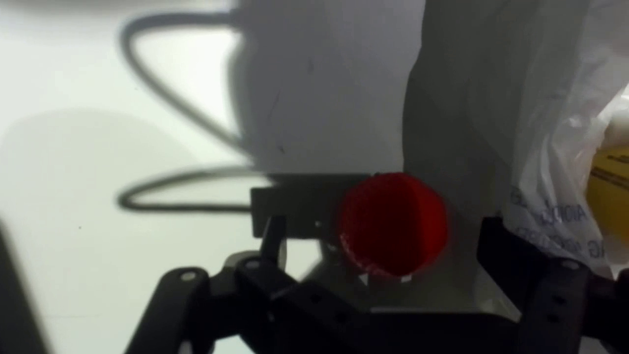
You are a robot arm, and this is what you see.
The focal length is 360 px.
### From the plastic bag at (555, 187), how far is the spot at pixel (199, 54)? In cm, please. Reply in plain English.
distance from the plastic bag at (555, 187) to the spot at pixel (199, 54) is roughly 14.6 cm

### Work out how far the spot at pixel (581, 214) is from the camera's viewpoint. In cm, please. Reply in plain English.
The distance from the camera to the spot at pixel (581, 214) is 11.7 cm.

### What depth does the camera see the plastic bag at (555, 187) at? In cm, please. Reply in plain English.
The camera depth at the plastic bag at (555, 187) is 11.8 cm.

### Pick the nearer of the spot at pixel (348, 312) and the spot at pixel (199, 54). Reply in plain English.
Between the spot at pixel (199, 54) and the spot at pixel (348, 312), the nearer to the camera turns out to be the spot at pixel (348, 312).

